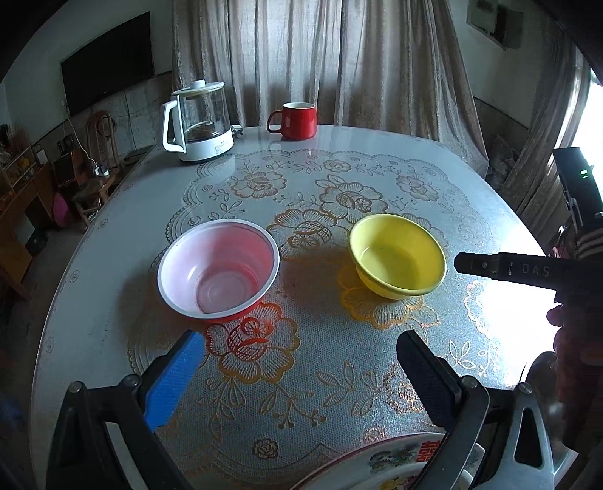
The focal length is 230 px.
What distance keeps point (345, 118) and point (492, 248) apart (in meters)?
1.56

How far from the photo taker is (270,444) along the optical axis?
0.14m

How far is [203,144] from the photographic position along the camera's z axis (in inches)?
16.56

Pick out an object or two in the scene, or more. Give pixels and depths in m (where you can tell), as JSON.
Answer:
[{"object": "steel bowl", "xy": [540, 366]}, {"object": "stacked plates", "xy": [396, 460]}, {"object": "counter", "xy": [94, 302]}, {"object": "red bowl", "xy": [218, 269], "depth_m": 0.253}]

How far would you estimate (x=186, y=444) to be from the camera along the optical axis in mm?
124

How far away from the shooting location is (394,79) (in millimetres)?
1226

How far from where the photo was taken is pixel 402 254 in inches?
10.94

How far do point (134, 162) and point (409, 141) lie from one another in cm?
177.5

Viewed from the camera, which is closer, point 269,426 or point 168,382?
point 168,382

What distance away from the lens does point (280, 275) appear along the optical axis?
258 millimetres

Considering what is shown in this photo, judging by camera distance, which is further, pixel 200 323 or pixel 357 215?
pixel 357 215

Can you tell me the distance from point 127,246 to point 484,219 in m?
0.65

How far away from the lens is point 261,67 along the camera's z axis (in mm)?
1216

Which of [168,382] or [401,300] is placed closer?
[168,382]

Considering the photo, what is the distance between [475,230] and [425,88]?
1460 millimetres

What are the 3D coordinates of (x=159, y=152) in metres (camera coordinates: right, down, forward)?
(-0.388, -0.263, 0.519)

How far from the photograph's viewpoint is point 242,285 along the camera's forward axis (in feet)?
0.80

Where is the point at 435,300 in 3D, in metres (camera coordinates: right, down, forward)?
(0.161, 0.064, 0.239)
